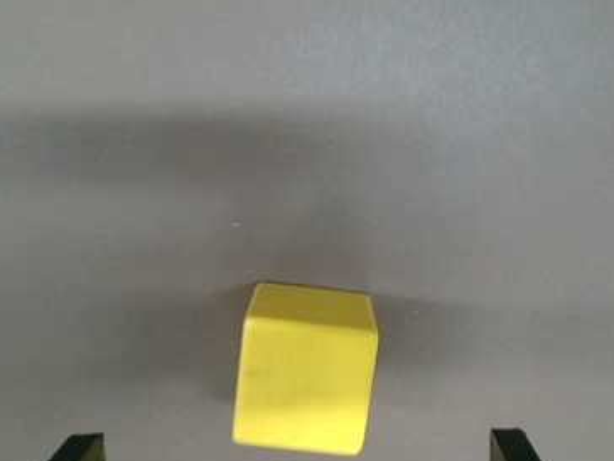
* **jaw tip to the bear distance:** No bear in view
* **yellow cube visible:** 1
